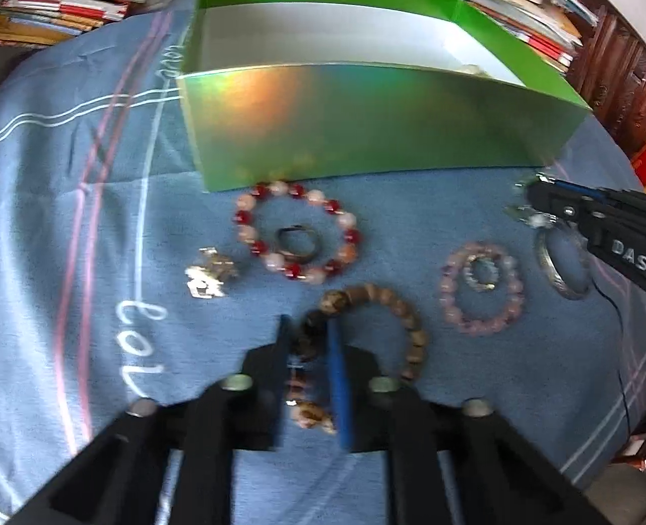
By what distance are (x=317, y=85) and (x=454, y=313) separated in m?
0.120

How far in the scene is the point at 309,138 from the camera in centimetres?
13.5

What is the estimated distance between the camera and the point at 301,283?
140mm

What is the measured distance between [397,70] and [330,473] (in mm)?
166

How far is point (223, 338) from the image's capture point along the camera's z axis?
0.409 ft

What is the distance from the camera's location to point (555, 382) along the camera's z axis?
0.130 metres

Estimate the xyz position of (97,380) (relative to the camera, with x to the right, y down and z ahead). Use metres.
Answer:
(-0.099, 0.055, 0.104)

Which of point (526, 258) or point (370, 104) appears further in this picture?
point (526, 258)

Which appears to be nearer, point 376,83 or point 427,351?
point 376,83

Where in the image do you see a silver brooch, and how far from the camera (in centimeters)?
(210, 274), 12.3 centimeters

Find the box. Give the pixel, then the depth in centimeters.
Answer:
[359,128], 13.6 centimeters

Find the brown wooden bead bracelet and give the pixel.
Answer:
[384,310]

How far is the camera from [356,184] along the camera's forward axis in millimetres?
169

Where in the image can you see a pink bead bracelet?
(482, 294)

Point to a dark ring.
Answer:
(298, 242)

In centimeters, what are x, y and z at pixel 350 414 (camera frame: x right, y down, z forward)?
(0.7, 3.8, 7.0)

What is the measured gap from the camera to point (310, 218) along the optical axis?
0.156 meters

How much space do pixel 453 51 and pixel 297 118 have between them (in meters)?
0.290

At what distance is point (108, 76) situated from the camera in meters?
0.197

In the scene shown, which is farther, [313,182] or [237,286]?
[313,182]

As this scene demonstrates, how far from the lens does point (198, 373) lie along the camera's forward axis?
0.381 ft

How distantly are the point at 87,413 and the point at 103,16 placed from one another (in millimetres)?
451
